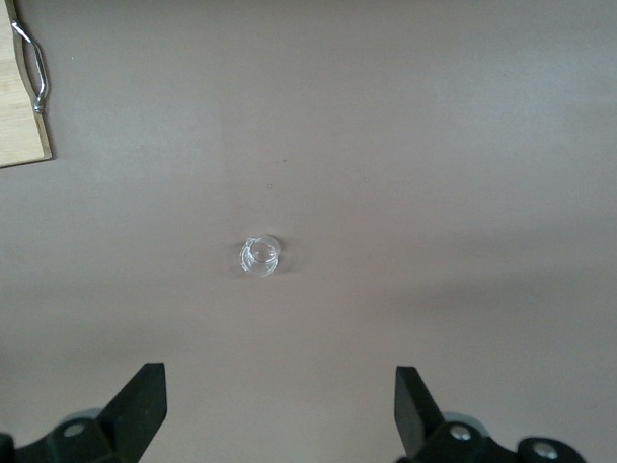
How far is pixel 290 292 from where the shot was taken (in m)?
0.56

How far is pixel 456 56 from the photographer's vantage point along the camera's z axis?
1.671 feet

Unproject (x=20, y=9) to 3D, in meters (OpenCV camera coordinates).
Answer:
(-0.375, -0.289, 0.509)

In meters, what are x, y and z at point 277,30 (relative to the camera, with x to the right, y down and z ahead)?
(-0.041, -0.262, 0.508)

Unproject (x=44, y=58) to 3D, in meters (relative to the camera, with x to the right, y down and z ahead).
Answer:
(-0.352, -0.231, 0.518)

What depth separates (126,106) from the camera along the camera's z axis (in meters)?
0.53

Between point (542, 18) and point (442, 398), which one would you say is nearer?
point (542, 18)

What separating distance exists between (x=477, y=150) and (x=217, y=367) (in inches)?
19.07

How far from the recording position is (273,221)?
0.55m

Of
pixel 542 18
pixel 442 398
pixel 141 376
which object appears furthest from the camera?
pixel 442 398

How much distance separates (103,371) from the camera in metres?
0.59

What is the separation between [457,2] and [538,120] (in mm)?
188

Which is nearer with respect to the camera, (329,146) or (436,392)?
(329,146)

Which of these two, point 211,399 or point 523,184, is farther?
point 211,399

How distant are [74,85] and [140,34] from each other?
11.3cm

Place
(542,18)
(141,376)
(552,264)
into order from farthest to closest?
1. (552,264)
2. (542,18)
3. (141,376)

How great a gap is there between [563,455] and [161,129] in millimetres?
545

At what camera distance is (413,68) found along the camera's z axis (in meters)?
0.51

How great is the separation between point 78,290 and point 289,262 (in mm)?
312

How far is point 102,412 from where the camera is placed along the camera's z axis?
0.381ft

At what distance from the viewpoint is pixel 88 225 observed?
1.816 feet

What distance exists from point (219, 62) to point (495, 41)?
36.3 centimetres

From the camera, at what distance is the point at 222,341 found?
22.75 inches
